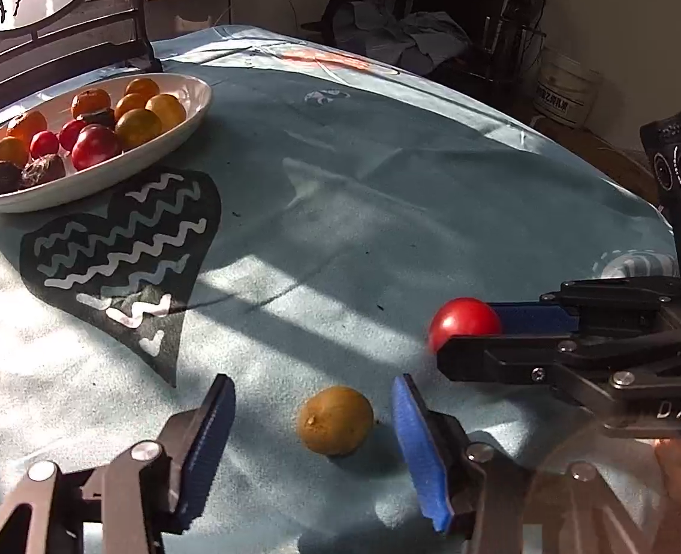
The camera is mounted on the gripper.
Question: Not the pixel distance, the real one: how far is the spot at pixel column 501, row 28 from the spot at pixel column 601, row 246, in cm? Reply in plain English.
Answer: 127.8 centimeters or so.

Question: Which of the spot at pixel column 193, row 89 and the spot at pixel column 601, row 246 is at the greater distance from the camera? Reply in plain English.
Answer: The spot at pixel column 193, row 89 sits farther back.

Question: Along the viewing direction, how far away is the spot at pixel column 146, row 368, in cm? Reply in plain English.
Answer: Around 14.4 centimeters.

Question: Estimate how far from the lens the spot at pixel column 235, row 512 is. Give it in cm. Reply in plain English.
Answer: The camera is 11.0 centimeters from the spot at pixel column 235, row 512.

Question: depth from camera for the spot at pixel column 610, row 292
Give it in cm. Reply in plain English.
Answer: The spot at pixel column 610, row 292 sits about 13.9 centimeters away.

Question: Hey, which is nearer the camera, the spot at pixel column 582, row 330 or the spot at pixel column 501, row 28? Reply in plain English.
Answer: Pretty sure it's the spot at pixel column 582, row 330.

